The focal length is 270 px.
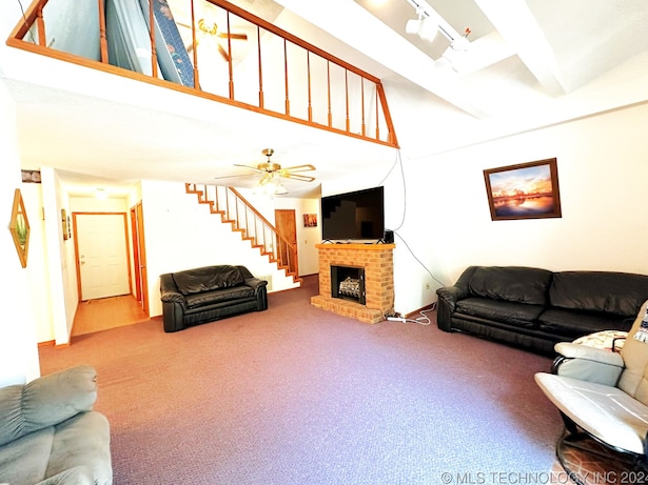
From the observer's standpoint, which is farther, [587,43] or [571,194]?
[571,194]

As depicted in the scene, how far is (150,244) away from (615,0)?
6.01 meters

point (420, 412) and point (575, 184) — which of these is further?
point (575, 184)

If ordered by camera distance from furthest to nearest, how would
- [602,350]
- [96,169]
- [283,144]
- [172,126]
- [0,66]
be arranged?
[96,169] → [283,144] → [172,126] → [602,350] → [0,66]

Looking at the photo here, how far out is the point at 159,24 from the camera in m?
2.27

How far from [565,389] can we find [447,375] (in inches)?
40.0

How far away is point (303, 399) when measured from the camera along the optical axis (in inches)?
86.9

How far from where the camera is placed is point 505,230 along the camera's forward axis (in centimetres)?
374

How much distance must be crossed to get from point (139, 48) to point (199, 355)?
2979 millimetres

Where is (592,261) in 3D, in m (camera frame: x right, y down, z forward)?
(3.03, 0.21, 3.09)

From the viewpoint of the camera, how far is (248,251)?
5.69 metres

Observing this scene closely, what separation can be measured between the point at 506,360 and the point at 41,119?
15.3 feet

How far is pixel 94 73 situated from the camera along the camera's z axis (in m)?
1.73

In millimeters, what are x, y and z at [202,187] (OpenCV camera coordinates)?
(-2362, -1067, 5160)

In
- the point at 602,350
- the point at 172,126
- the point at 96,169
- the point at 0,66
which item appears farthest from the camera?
the point at 96,169

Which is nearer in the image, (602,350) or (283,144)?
(602,350)

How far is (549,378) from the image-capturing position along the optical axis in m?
1.71

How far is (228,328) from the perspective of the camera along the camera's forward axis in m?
3.91

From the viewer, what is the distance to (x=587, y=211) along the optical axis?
303 cm

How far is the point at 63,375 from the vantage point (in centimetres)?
149

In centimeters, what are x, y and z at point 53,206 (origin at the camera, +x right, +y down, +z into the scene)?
(-353, -47, 342)

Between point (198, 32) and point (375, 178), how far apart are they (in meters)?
3.40

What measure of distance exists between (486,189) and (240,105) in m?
3.29
